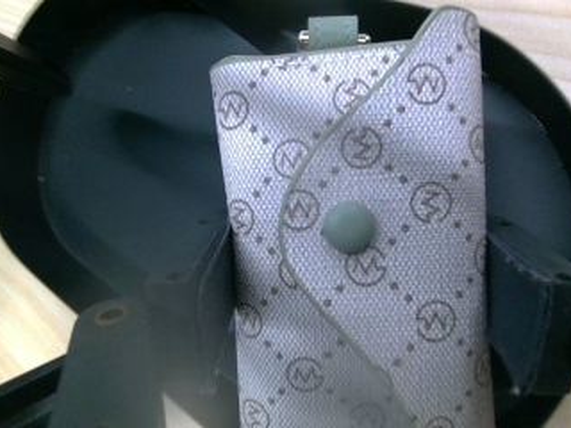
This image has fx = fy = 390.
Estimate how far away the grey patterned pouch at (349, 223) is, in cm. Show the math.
Physical size ≈ 5.2 cm
Endpoints: (235, 231), (484, 215)
Size in the image = sqrt((484 - 235)^2 + (231 - 215)^2) = 250 px
Distance from the camera = focal length * physical size / size in the image = 390 * 5.2 / 250 = 8.1 cm
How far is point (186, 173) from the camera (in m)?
0.183
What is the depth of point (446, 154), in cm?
7.5
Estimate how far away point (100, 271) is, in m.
0.204
